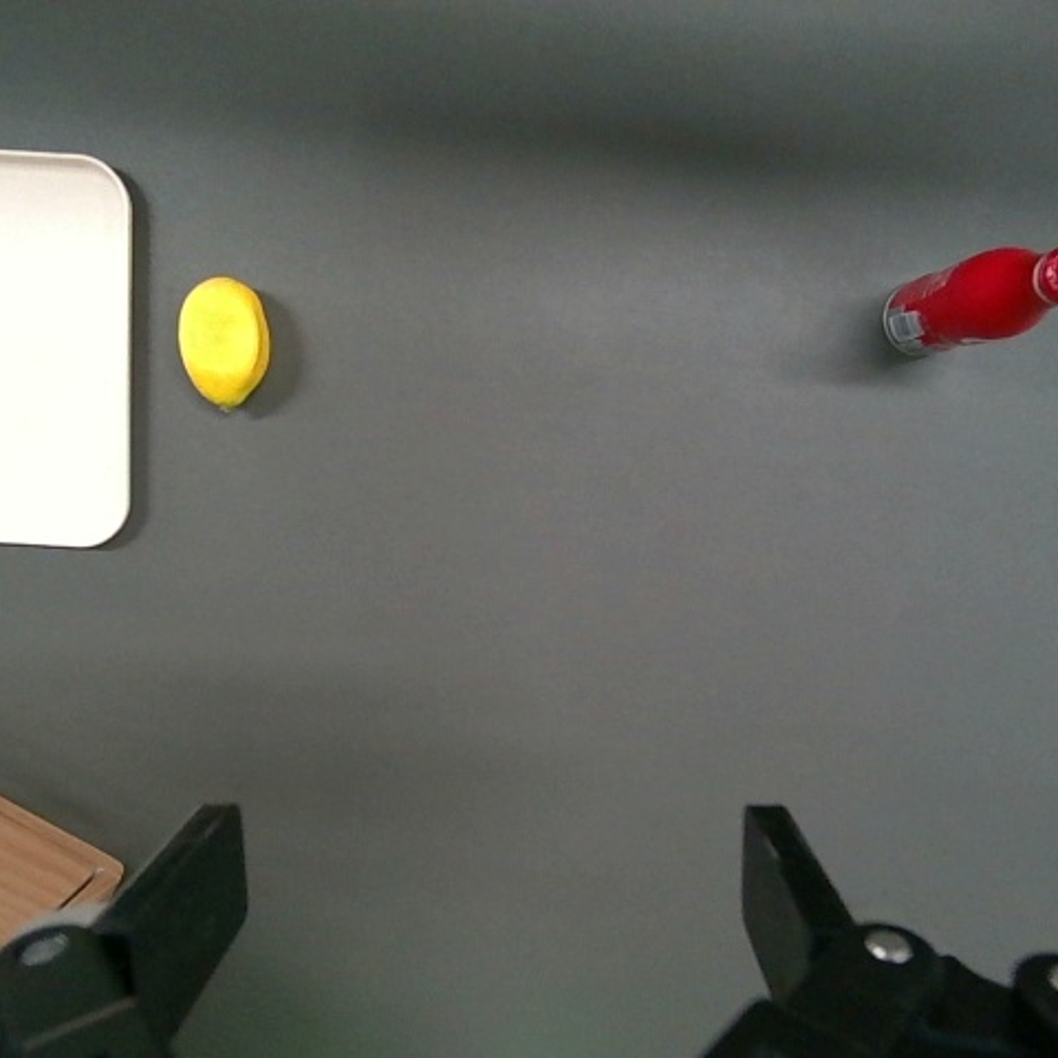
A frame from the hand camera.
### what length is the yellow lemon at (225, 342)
8.6 centimeters

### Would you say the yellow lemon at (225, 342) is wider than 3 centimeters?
Yes

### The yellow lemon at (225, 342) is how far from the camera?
56.1 centimeters

